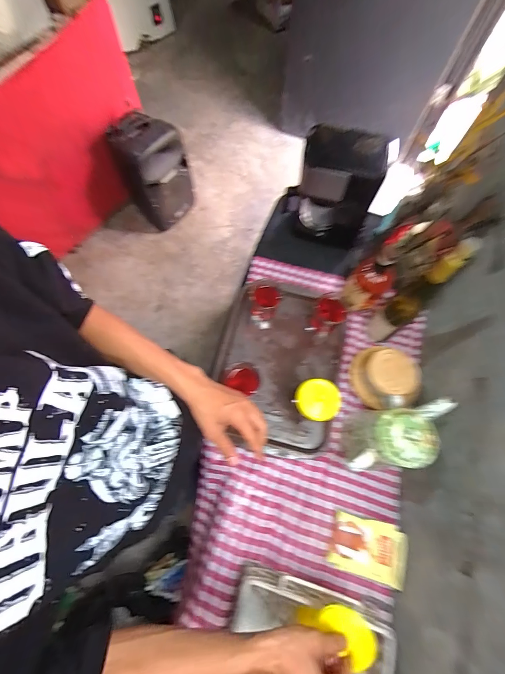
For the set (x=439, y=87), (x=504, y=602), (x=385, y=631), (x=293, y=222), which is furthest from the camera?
(x=439, y=87)

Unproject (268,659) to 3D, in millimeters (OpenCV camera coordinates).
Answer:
(20, 393, 353)

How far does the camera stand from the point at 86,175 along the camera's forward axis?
4.141ft

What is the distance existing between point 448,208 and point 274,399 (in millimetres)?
610

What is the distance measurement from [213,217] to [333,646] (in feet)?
5.568

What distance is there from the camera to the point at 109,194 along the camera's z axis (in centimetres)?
134.8

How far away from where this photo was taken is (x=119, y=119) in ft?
3.802

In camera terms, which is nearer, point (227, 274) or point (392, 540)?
point (392, 540)

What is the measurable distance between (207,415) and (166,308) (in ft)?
3.843

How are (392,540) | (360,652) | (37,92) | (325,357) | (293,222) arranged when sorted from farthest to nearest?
(37,92)
(293,222)
(325,357)
(392,540)
(360,652)

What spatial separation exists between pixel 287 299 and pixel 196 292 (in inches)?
33.24

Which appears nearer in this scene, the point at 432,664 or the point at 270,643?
the point at 270,643

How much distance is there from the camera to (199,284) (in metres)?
1.536

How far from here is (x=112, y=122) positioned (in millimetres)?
1166

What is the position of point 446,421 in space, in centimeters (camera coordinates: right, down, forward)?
(37.3, 16.1, 54.7)

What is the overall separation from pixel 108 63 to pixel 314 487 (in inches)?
58.28

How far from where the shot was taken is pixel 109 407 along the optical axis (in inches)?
11.92

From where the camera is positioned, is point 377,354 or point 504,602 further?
point 377,354

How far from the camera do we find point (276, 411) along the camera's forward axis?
2.269ft

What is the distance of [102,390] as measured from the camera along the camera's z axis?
0.959 feet

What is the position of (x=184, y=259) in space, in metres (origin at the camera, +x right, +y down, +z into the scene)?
(-0.368, -0.424, 1.570)

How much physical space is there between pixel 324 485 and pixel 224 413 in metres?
0.353

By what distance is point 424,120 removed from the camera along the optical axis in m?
1.557
